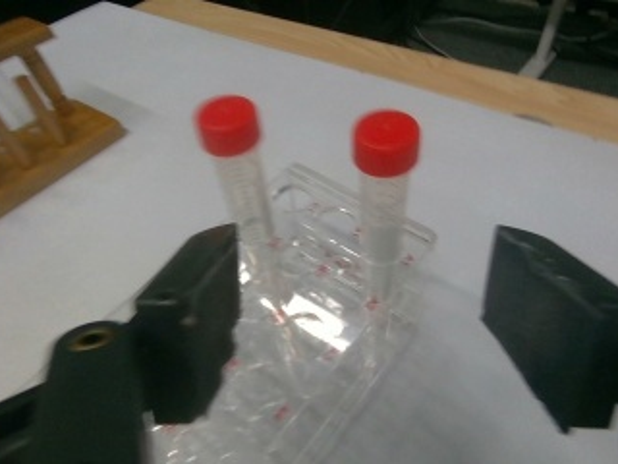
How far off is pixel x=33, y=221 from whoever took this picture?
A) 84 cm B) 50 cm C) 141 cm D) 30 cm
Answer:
D) 30 cm
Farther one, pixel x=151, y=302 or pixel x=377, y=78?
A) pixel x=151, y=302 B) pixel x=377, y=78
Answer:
B) pixel x=377, y=78
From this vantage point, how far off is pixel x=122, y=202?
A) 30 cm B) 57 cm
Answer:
A) 30 cm
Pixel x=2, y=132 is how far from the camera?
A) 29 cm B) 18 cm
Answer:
A) 29 cm
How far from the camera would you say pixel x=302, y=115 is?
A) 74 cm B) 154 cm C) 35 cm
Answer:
C) 35 cm
